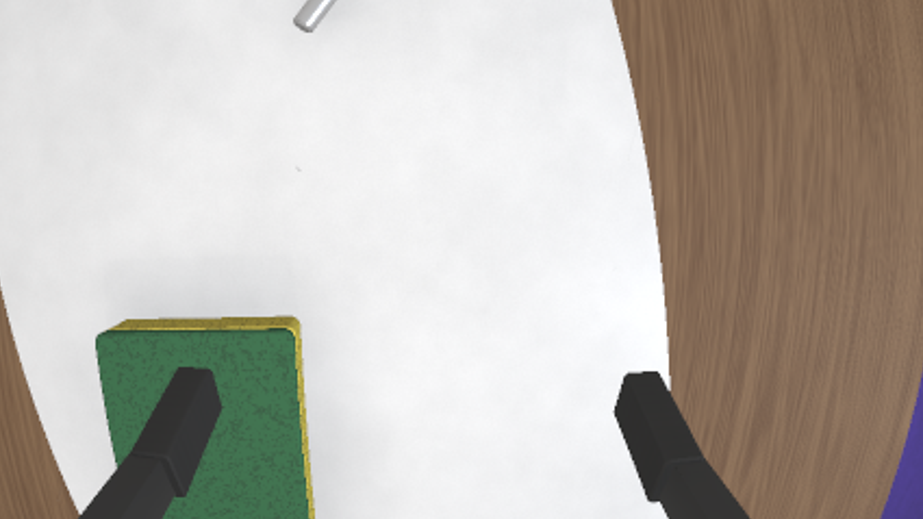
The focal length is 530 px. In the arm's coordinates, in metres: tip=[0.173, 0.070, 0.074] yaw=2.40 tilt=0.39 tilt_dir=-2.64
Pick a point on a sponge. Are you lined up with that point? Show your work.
Sponge: at (244, 459)
Going straight down, the gripper lands at: (389, 320)
Offset right in the image ≈ -0.056 m
Offset up in the image ≈ -0.046 m
Image right, in the arm's axes = (cos(yaw), sin(yaw)) = (cos(2.40), sin(2.40)) = (-0.737, 0.675)
Image up, in the arm's axes = (-sin(yaw), cos(yaw)) = (-0.675, -0.737)
Move = offset right × image right + offset up × image up = -0.056 × (-0.737, 0.675) + (-0.046) × (-0.675, -0.737) = (0.072, -0.004) m
Goal = tip + move = (0.173, 0.070) + (0.072, -0.004) = (0.245, 0.066) m
Length of the move = √(0.072² + (-0.004)²) = 0.072 m
Lined up (within 0.02 m)? 0.072 ≥ 0.02, so no
